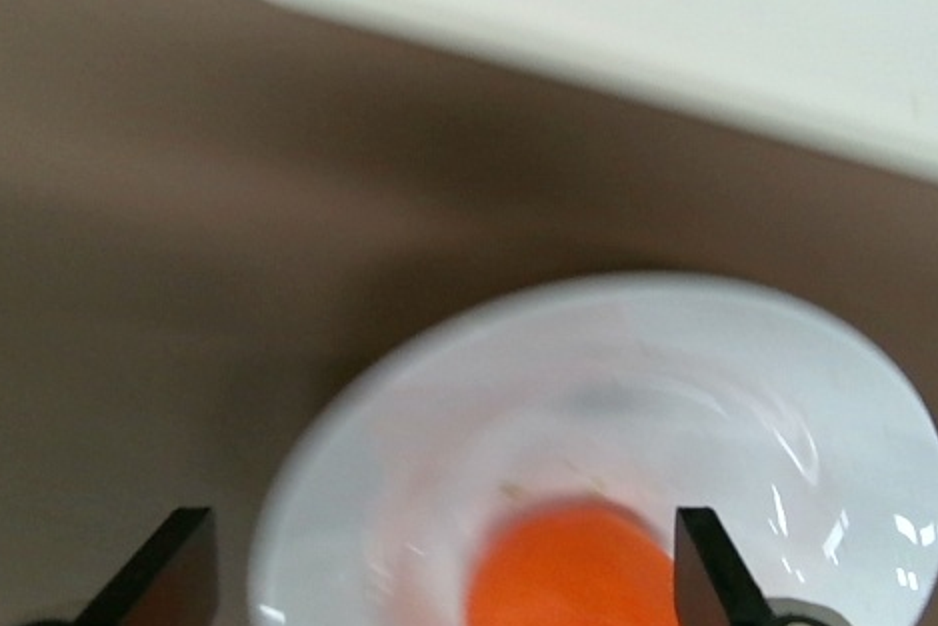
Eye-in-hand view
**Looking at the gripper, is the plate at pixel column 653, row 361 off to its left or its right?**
Right

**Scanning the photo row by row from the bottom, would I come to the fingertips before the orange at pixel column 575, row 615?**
No

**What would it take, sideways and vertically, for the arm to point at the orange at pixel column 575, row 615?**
0.034 m right, 0.058 m down

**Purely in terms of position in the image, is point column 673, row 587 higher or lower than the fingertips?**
Lower

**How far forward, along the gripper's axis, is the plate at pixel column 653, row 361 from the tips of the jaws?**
Around 0.088 m

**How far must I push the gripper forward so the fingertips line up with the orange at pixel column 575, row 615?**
Around 0.062 m

